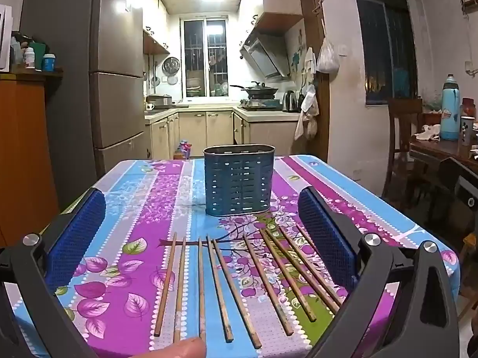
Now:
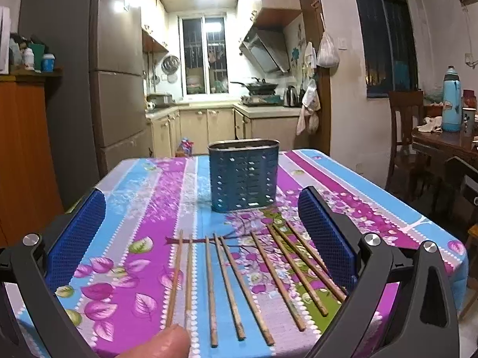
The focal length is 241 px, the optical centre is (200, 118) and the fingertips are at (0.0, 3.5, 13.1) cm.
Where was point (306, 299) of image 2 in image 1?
[295, 304]
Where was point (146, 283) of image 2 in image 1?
[139, 283]
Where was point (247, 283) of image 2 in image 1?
[237, 287]
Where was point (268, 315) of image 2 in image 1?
[256, 318]
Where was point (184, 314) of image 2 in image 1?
[174, 315]
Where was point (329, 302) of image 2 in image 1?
[318, 307]
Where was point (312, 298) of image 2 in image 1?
[301, 303]
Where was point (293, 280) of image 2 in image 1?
[283, 285]
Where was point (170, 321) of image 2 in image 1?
[161, 321]
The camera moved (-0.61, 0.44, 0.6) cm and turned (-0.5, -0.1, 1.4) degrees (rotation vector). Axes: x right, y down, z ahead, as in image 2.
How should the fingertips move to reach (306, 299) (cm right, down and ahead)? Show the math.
Same point in image 1: (295, 304)
Lens distortion: too large to triangulate
Estimated depth ~ 21.9 cm
Right of the camera ~ 13.6 cm
Down from the camera ~ 23.0 cm
From the fingertips = (right, down, depth) - fingertips = (13.6, 23.0, 21.9) - (0.0, 3.5, 13.1) = (13.6, 19.5, 8.8) cm
Between the fingers? no
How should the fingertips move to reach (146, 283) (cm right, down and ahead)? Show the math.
Same point in image 1: (139, 283)
Lens distortion: too large to triangulate
Estimated depth ~ 27.7 cm
Right of the camera ~ -7.6 cm
Down from the camera ~ 23.3 cm
From the fingertips = (right, down, depth) - fingertips = (-7.6, 23.3, 27.7) - (0.0, 3.5, 13.1) = (-7.6, 19.8, 14.6) cm
Between the fingers? no
